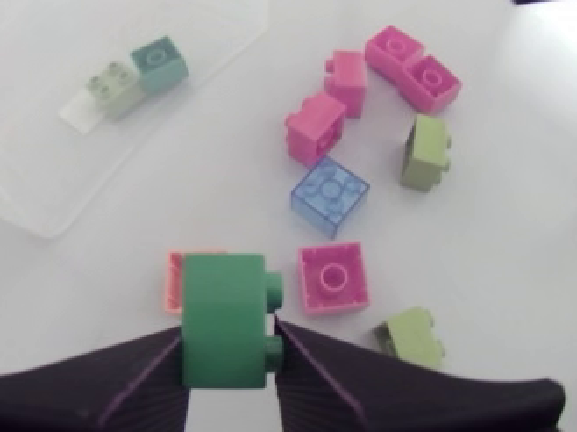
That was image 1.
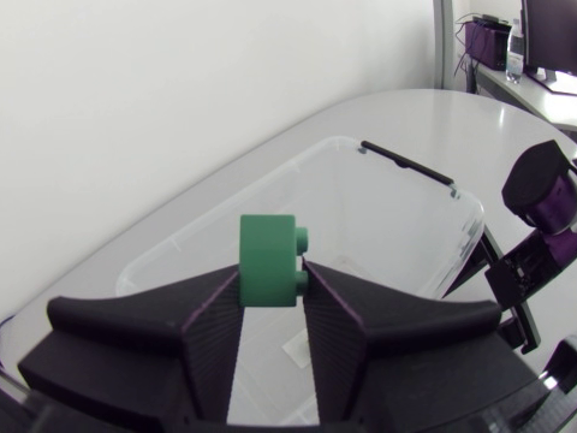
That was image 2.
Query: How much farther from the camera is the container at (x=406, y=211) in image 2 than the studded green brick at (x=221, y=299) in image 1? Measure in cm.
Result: 16.3 cm
